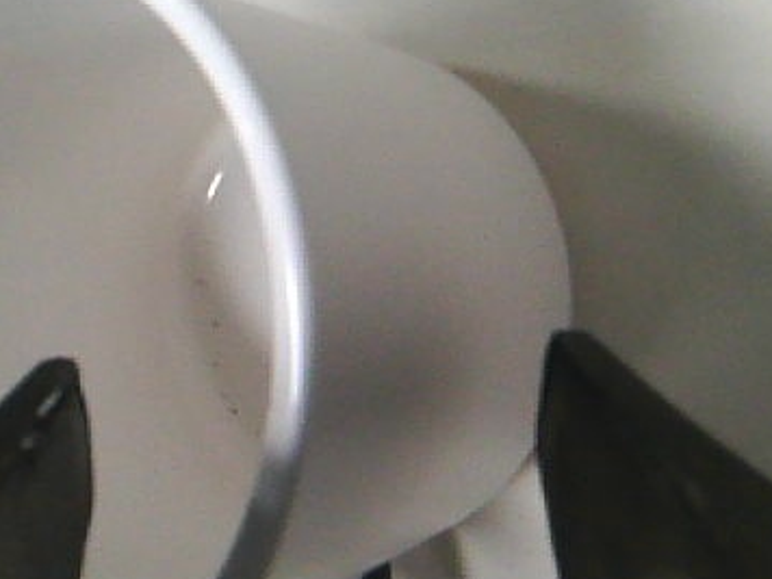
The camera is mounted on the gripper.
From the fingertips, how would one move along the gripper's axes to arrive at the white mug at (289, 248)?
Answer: left by 0.2 inches / up by 1.0 inches / back by 0.2 inches
